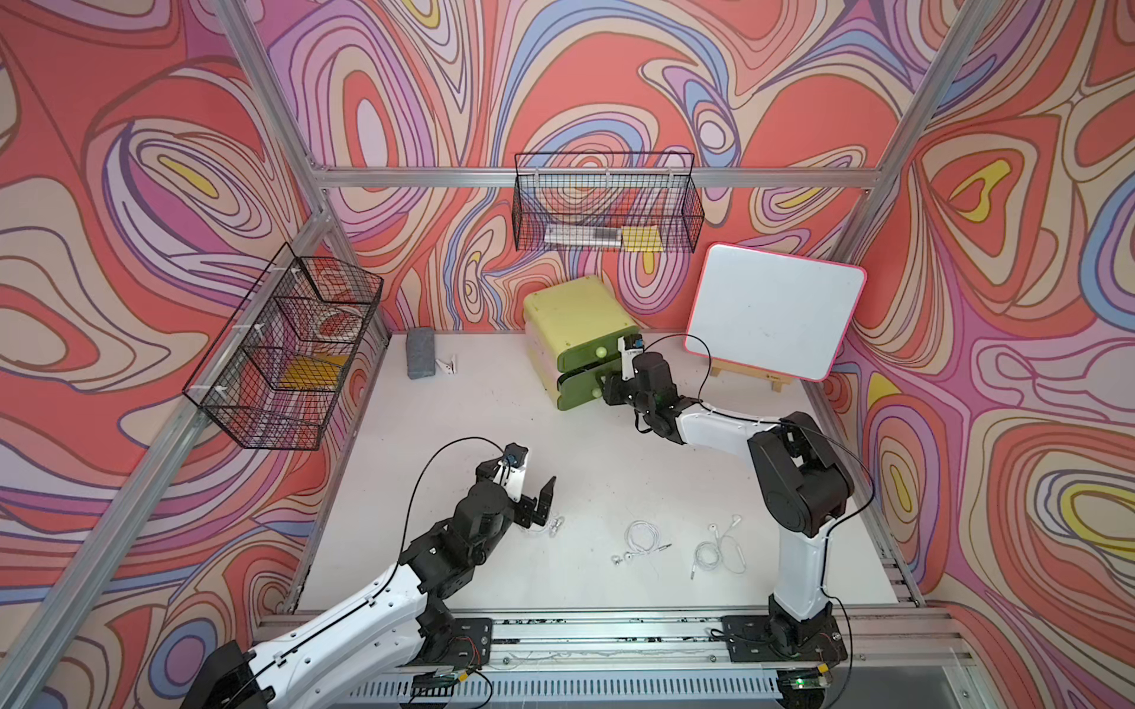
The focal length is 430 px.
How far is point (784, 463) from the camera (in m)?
0.532
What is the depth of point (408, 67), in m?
0.778
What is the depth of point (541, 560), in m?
0.844
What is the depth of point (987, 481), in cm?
69.6
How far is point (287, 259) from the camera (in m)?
0.818
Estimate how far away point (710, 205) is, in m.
0.984
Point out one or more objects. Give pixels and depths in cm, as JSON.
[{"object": "grey whiteboard eraser", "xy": [421, 355], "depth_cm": 113.7}, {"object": "pink framed whiteboard", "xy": [787, 315], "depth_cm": 107.3}, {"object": "aluminium base rail", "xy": [609, 661], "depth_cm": 74.1}, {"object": "small white clip", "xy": [450, 367], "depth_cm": 111.6}]
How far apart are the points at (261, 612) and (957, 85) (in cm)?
153.4
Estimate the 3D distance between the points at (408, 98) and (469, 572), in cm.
83.6
